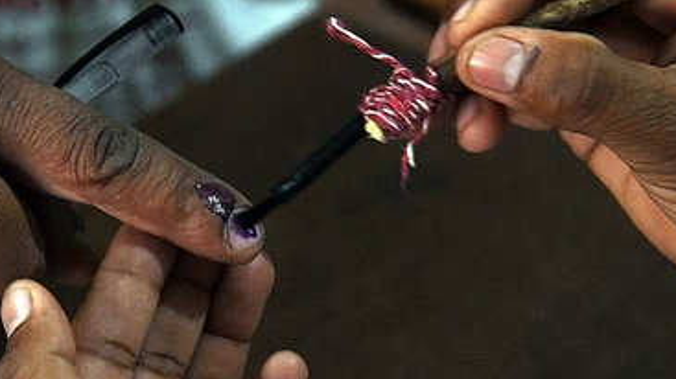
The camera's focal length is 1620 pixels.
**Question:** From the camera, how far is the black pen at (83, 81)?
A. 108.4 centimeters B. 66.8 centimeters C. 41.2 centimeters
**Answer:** C.

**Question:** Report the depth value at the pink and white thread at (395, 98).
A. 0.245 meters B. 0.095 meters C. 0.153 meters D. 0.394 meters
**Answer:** D.

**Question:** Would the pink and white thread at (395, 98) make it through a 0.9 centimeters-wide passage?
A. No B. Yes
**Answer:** A.

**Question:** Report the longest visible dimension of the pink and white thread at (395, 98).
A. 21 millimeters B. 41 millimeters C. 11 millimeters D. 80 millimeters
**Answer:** B.

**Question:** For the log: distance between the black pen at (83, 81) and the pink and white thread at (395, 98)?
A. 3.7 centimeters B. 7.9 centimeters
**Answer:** B.

